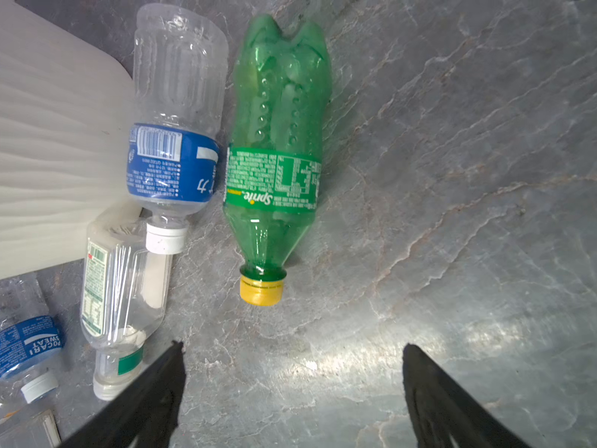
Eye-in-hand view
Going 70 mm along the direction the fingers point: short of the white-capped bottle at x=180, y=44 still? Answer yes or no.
Yes
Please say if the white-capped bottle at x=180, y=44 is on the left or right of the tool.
Left
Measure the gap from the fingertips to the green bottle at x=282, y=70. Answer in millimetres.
About 133 mm
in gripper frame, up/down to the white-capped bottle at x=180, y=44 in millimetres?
Up: 107 mm
